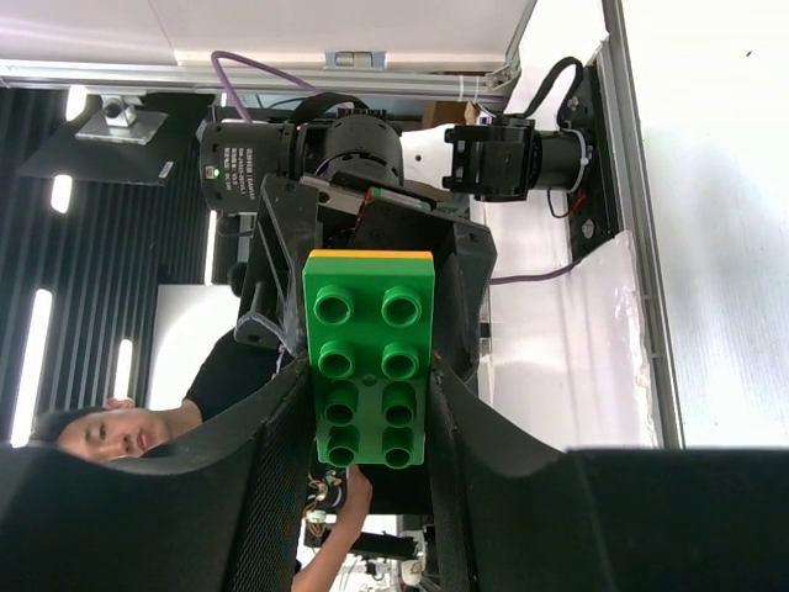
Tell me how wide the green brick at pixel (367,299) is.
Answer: 3 centimetres
